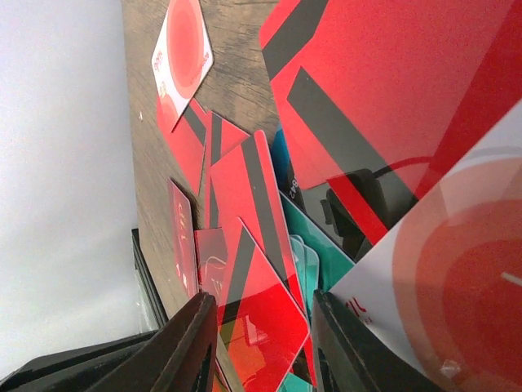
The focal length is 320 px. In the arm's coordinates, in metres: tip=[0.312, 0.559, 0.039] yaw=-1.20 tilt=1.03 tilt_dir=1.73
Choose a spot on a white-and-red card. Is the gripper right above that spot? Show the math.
White-and-red card: at (182, 56)
Spot straight below the gripper: (298, 298)
Gap right in the picture ≈ -0.106 m
Gap up in the picture ≈ 0.086 m
Picture right, in the arm's axes = (cos(yaw), sin(yaw)) = (cos(-1.20), sin(-1.20)) = (0.362, -0.932)
Picture up, in the arm's axes = (-sin(yaw), cos(yaw)) = (0.932, 0.362)
Move = gap right × picture right + gap up × picture up = -0.106 × (0.362, -0.932) + 0.086 × (0.932, 0.362) = (0.042, 0.130) m
New position = tip + move = (0.312, 0.559) + (0.042, 0.130) = (0.354, 0.689) m
Distance to move = √(0.042² + 0.130²) = 0.137 m
Lined up (within 0.02 m)? 0.137 ≥ 0.02, so no
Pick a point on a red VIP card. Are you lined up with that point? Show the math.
Red VIP card: at (185, 265)
Spot straight below the gripper: (298, 298)
Gap right in the picture ≈ -0.140 m
Gap up in the picture ≈ -0.051 m (measured in the arm's xy plane; from this camera angle, the point appears above the landing spot)
Picture right, in the arm's axes = (cos(yaw), sin(yaw)) = (cos(-1.20), sin(-1.20)) = (0.362, -0.932)
Picture up, in the arm's axes = (-sin(yaw), cos(yaw)) = (0.932, 0.362)
Move = gap right × picture right + gap up × picture up = -0.140 × (0.362, -0.932) + (-0.051) × (0.932, 0.362) = (-0.098, 0.112) m
New position = tip + move = (0.312, 0.559) + (-0.098, 0.112) = (0.214, 0.671) m
Distance to move = √((-0.098)² + 0.112²) = 0.149 m
Lined up (within 0.02 m)? 0.149 ≥ 0.02, so no
